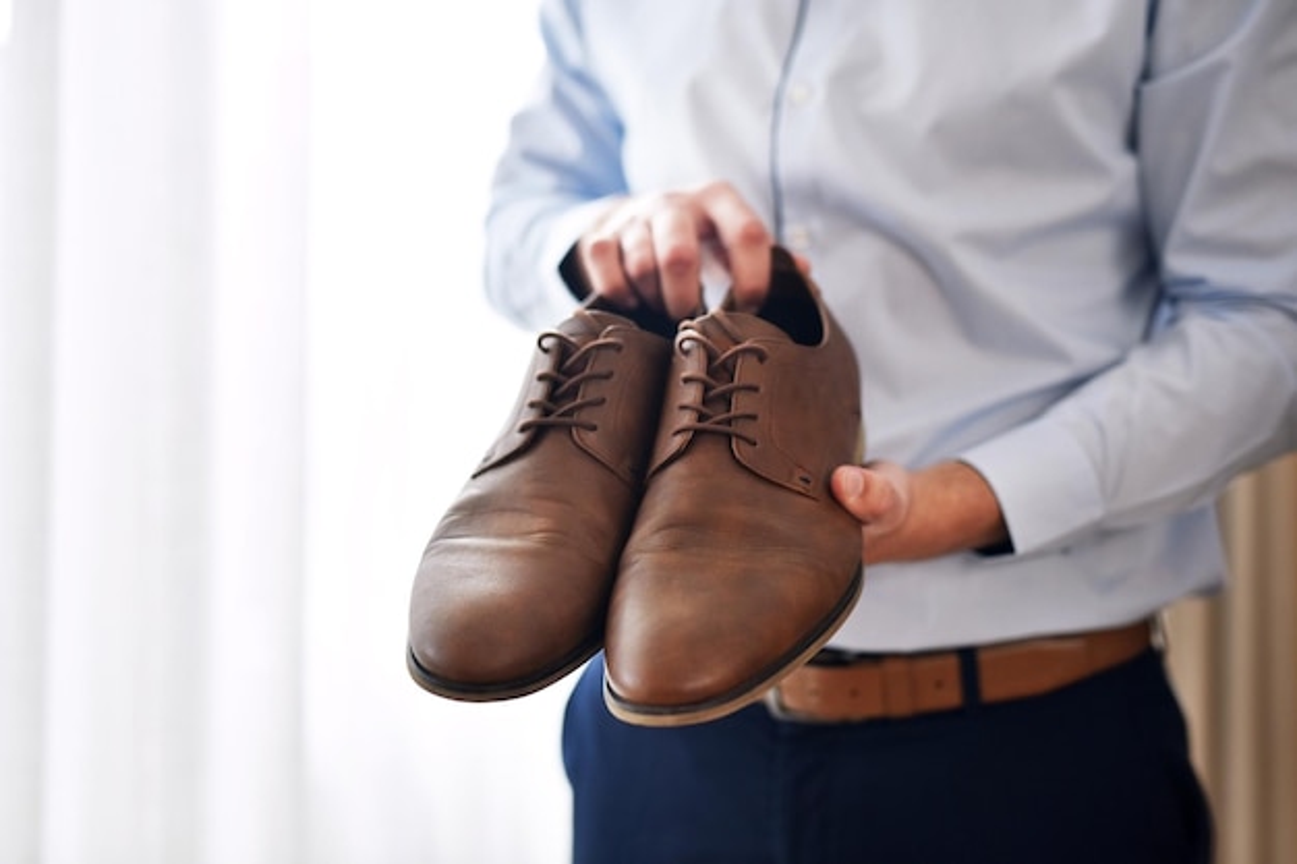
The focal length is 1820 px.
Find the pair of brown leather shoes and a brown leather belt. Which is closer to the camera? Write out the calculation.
Pair of brown leather shoes: pixel (653, 514), depth ~ 85.8 cm
Brown leather belt: pixel (945, 674), depth ~ 98.5 cm
Comparison: 85.8 < 98.5
Answer: pair of brown leather shoes
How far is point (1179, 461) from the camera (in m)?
0.99
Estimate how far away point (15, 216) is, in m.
1.15
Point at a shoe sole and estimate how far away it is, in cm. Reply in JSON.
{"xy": [740, 693], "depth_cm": 78.5}
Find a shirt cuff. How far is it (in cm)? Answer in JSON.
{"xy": [1039, 485], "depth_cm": 95.8}
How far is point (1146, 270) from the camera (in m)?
1.08
